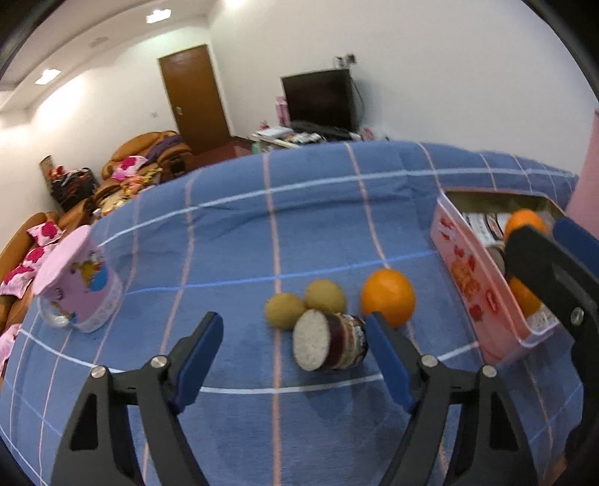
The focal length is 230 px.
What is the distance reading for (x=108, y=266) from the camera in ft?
0.648

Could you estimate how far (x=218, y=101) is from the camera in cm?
326.9

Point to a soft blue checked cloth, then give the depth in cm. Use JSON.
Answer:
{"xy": [318, 224], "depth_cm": 21.0}

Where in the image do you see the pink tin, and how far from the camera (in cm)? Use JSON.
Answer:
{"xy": [483, 295], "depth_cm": 11.2}

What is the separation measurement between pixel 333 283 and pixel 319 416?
0.282 feet

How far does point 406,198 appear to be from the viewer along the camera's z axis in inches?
7.95

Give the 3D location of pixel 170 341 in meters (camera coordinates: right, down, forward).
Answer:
(-0.095, 0.067, 0.152)

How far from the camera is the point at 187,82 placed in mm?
2752

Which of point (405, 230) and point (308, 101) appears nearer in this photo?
point (405, 230)

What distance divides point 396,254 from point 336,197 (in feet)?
0.251

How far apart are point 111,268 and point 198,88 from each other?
423.5 cm

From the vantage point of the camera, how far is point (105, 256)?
0.807 ft

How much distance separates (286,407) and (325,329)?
56 mm

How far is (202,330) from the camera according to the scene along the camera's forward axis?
91 millimetres

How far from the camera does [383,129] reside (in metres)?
1.219

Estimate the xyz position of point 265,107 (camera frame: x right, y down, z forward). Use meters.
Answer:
(-0.337, -1.809, 2.364)

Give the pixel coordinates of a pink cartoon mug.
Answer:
(81, 284)

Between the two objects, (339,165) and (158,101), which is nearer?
(339,165)

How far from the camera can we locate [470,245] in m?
0.127

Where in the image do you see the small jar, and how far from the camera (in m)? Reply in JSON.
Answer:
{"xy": [330, 346], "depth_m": 0.101}
